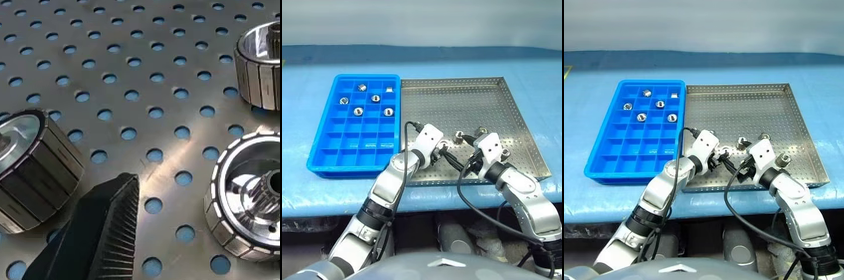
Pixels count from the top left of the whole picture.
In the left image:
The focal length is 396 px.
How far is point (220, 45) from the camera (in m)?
0.21
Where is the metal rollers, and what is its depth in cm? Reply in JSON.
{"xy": [264, 197], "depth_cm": 12.4}
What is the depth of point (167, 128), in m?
0.18
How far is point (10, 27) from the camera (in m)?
0.22
